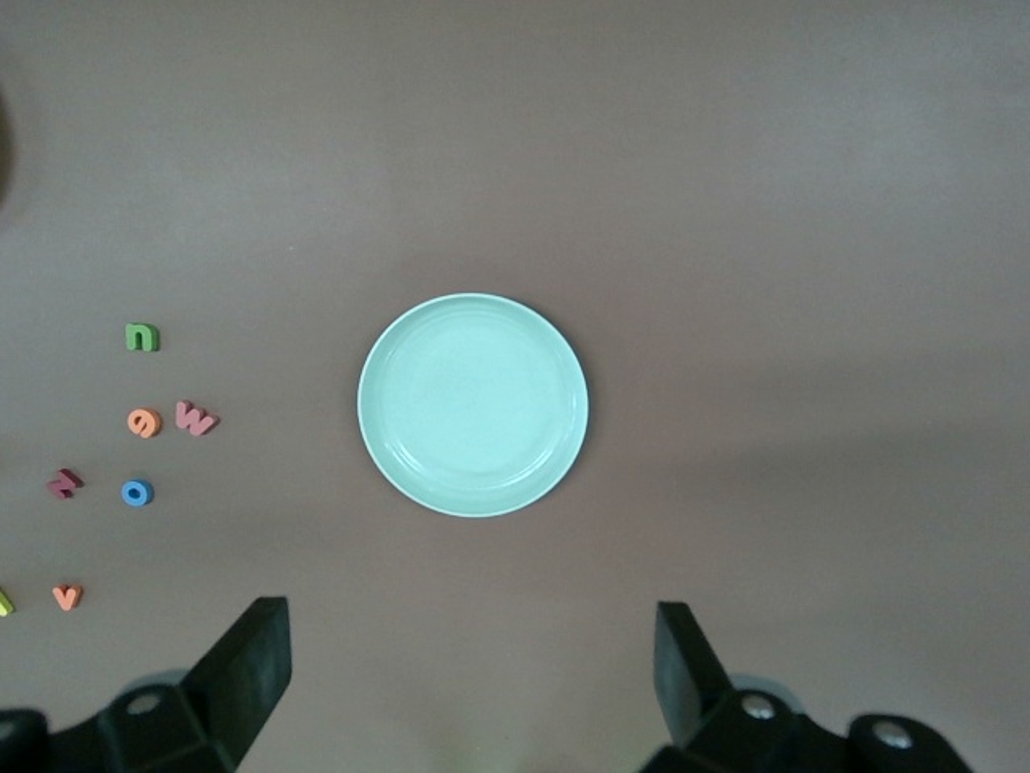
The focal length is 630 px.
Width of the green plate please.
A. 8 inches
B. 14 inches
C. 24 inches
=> A. 8 inches
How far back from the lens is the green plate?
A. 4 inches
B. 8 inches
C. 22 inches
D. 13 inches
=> C. 22 inches
